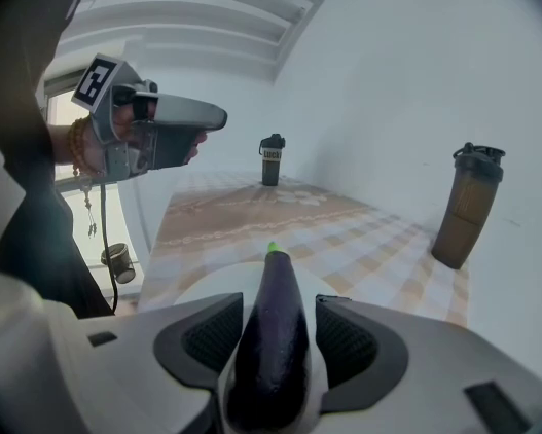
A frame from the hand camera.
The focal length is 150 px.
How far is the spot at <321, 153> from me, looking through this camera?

about 27.0 in

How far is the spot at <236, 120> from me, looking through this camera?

about 38.5 in

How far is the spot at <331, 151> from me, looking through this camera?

about 24.8 in

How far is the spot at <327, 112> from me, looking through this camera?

about 23.9 in

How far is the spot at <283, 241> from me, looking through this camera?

about 10.0 in

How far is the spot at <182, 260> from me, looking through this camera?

about 7.4 in

